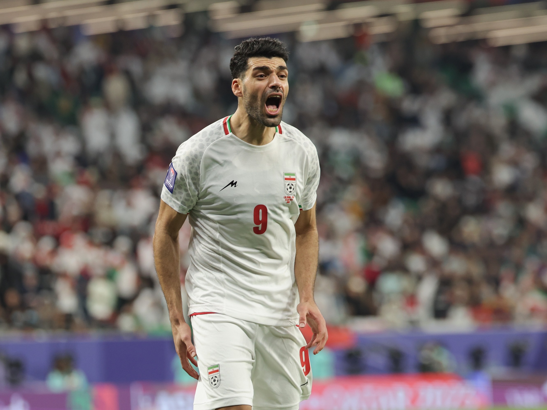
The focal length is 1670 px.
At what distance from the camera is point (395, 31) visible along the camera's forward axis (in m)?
39.0

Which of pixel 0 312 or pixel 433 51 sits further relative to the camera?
pixel 433 51

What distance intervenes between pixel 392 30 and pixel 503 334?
18.5 meters

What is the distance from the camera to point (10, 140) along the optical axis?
1173 inches

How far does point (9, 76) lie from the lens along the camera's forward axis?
32192 millimetres

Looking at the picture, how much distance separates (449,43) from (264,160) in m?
32.1

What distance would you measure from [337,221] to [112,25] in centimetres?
976

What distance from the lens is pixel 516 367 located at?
2129cm

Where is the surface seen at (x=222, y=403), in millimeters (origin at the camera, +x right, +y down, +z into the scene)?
(-233, 912, 7666)

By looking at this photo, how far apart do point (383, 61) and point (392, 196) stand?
7.49 meters

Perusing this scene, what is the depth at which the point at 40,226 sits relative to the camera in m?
25.9

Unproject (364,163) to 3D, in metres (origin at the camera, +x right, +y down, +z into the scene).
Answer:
(1.83, -0.83, 33.55)

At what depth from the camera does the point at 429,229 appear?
29435 mm

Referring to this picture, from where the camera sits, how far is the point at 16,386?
772 inches

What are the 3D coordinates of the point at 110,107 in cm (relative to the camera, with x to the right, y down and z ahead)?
(-318, -191, 3255)

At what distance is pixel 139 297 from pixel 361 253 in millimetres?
5573

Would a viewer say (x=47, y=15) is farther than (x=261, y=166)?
Yes

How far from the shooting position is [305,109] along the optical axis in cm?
3621

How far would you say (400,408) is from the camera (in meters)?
19.6

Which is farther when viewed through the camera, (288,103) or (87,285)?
(288,103)

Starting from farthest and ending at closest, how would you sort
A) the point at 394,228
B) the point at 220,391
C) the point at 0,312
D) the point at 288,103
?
the point at 288,103, the point at 394,228, the point at 0,312, the point at 220,391

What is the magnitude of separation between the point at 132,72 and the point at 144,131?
8.16 ft

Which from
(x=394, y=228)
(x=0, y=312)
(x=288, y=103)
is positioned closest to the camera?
(x=0, y=312)
